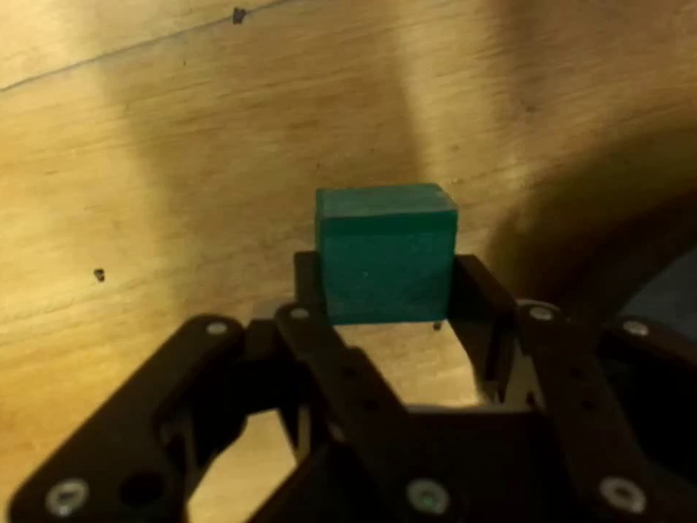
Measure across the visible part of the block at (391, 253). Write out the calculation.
Physical size ≈ 3.9 cm
Edge pixels: (318, 256), (454, 252)
Size in the image = sqrt((454 - 318)^2 + (256 - 252)^2) = 136 px
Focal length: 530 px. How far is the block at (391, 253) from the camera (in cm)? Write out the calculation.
Distance from the camera = focal length * physical size / size in the image = 530 * 3.9 / 136 = 15.2 cm
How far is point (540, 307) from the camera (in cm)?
12.8
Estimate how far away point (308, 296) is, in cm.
13.7
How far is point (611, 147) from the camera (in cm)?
19.5
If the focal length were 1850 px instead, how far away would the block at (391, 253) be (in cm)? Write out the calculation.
Distance from the camera = focal length * physical size / size in the image = 1850 * 3.9 / 136 = 53.1 cm
